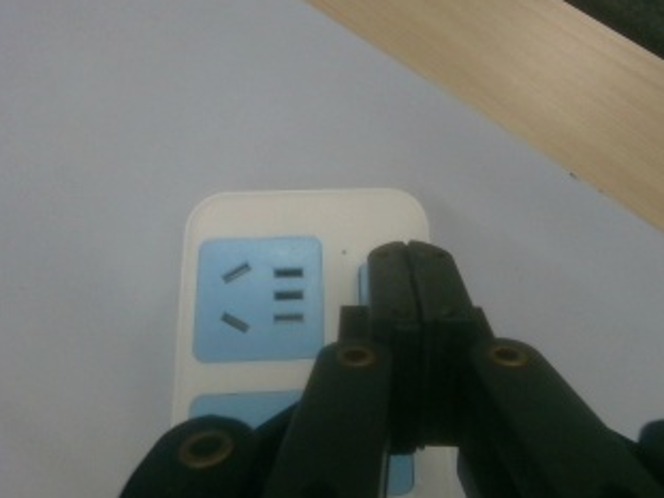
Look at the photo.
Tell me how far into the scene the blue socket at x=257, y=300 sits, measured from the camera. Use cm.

~13.0 cm.

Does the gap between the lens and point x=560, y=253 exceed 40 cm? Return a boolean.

False

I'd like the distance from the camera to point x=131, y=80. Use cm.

~18.7 cm.

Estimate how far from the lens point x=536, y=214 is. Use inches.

~6.6 in.

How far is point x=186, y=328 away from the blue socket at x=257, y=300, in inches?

~0.8 in.

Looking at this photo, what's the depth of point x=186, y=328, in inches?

~5.0 in.

